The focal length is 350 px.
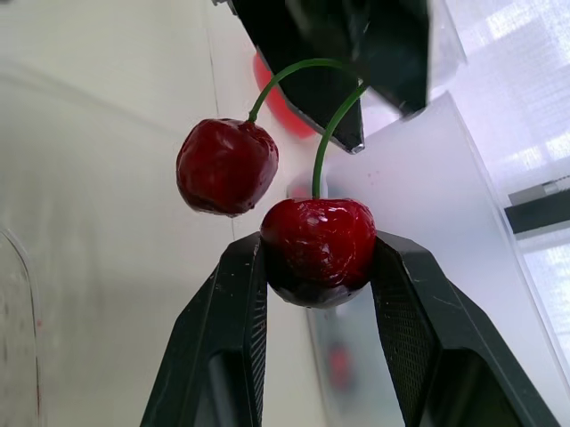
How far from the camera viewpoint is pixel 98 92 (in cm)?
28.5

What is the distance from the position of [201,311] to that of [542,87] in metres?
0.802

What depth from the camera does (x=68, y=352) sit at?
0.204 meters

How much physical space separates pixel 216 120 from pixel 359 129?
1.74 inches

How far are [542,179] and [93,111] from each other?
740mm

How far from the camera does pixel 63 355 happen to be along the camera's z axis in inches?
7.91

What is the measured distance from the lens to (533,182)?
65.7 centimetres

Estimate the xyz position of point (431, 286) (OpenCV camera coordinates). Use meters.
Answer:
(0.028, 0.014, 0.066)

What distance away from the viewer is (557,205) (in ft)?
2.053

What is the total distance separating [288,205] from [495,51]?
2.561 feet

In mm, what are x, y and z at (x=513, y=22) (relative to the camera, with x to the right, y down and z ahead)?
(431, -365, 649)

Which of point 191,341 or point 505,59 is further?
point 505,59

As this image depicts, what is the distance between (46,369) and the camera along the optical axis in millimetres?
191

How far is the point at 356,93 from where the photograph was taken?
97mm

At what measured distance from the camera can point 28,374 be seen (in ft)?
0.599

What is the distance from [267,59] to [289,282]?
72 millimetres

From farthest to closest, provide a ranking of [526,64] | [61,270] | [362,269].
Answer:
[526,64] → [61,270] → [362,269]

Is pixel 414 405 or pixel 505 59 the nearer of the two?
pixel 414 405

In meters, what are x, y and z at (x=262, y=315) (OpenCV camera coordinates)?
(-0.005, 0.021, 0.073)

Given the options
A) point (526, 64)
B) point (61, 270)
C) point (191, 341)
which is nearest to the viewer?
point (191, 341)

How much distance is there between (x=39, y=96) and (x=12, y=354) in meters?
0.172

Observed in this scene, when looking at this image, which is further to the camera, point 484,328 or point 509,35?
point 509,35

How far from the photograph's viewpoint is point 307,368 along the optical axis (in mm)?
381
